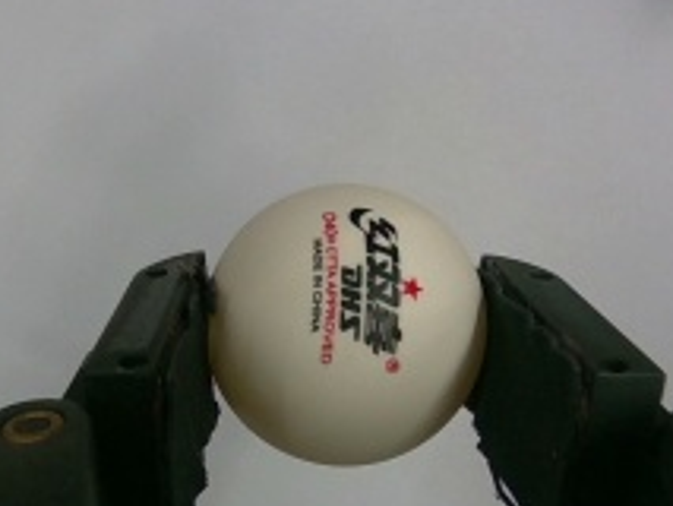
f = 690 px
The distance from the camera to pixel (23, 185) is 27 centimetres.
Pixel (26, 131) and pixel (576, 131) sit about 22 centimetres from each other.
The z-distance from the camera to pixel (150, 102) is 28 centimetres.
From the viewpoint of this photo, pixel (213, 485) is 24 centimetres away.
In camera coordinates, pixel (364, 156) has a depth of 28 centimetres.
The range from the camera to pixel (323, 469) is 25 centimetres.
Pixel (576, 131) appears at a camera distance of 29 centimetres.
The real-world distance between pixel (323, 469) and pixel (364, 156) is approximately 12 centimetres.
